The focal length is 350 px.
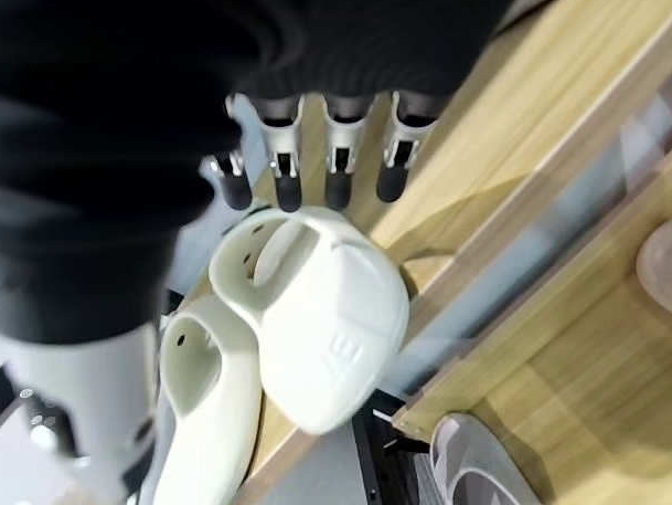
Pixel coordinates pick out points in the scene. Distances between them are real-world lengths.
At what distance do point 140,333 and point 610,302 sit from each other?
0.501 m

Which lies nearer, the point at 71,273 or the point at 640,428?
the point at 71,273

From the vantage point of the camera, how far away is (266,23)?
5.2 cm

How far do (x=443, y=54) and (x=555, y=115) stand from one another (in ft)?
0.232

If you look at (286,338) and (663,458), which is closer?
(286,338)

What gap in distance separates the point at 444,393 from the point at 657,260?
11.36 inches

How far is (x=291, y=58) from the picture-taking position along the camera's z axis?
0.062 m

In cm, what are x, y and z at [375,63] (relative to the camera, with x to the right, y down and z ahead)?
(0.8, -3.6, 7.0)

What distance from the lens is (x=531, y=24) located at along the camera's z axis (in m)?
0.159

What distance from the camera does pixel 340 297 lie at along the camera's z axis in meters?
0.128

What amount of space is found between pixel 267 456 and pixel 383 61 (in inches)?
6.33

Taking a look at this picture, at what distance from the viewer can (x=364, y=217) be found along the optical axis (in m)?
0.196

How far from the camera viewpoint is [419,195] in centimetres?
16.4

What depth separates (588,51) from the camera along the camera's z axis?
123mm

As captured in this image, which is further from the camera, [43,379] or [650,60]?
[650,60]

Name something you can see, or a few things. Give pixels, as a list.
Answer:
- inner white slipper (332,327)

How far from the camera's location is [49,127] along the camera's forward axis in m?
0.043

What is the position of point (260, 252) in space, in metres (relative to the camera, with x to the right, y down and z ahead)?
(-0.044, 0.000, 0.200)
